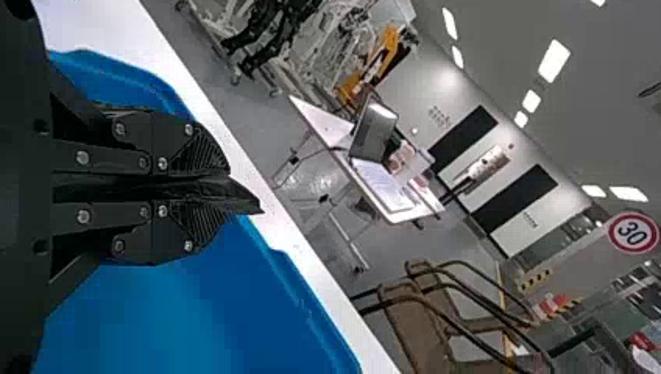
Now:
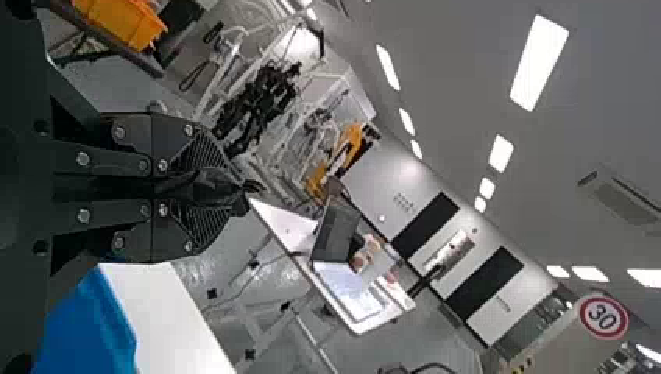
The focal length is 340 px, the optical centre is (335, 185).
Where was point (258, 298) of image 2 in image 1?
[296, 196]
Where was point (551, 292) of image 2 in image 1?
[581, 210]
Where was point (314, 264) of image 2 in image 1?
[352, 159]
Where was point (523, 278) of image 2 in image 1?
[555, 196]
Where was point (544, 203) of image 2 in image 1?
[593, 118]
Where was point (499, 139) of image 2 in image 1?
[555, 44]
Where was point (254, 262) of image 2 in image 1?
[294, 158]
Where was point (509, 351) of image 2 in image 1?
[528, 263]
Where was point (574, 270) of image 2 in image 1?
[611, 189]
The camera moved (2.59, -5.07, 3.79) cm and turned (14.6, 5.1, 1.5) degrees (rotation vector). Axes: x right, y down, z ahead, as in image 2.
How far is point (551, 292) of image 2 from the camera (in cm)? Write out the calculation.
Match in image 1: (581, 210)
Lens distortion: small
With the camera's turn undone = (581, 210) rotated by (-14.6, -5.1, -1.5) degrees = (550, 290)
Parallax in y = 290 − 292 = -2 px, too small to triangulate
Depth ≈ 867.2 cm
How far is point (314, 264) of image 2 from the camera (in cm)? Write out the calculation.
Match in image 1: (352, 159)
Lens distortion: small
With the camera's turn undone = (352, 159) rotated by (-14.6, -5.1, -1.5) degrees = (322, 246)
Parallax in y = 246 − 264 = -18 px
Pixels from centre = 246 − 185 = 61 px
Depth = (focal length × move down − pixels from centre × move ahead) ÷ parallax = (340 × (-5.07) − 61 × 3.79) ÷ (-18) = (-1723.8 − 231.19) ÷ (-18) = -1954.99 ÷ (-18) = 108.6 cm
